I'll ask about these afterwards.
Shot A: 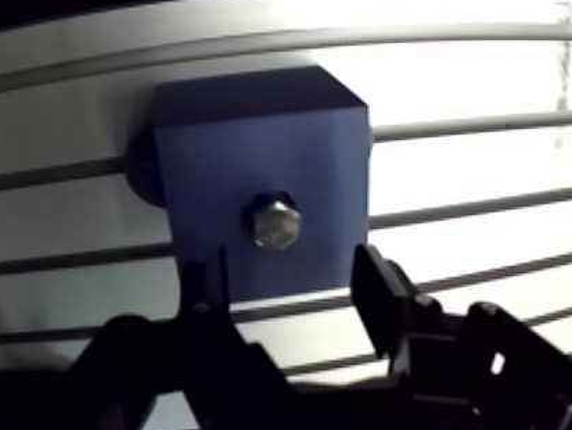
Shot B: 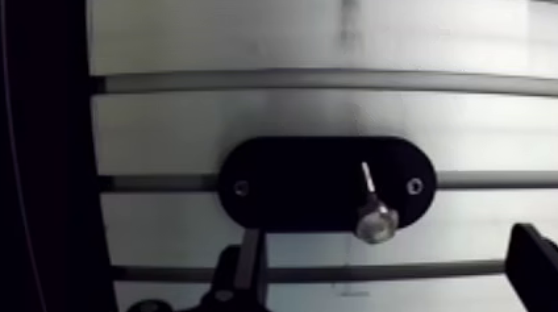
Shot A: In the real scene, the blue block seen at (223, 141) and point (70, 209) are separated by 11.7 cm, point to point.
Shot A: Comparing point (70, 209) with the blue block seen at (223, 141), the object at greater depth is point (70, 209).
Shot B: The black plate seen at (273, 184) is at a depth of 23.1 cm.
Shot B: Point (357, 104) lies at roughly 23.8 cm from the camera.
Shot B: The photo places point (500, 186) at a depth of 25.0 cm.
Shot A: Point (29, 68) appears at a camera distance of 22.1 cm.
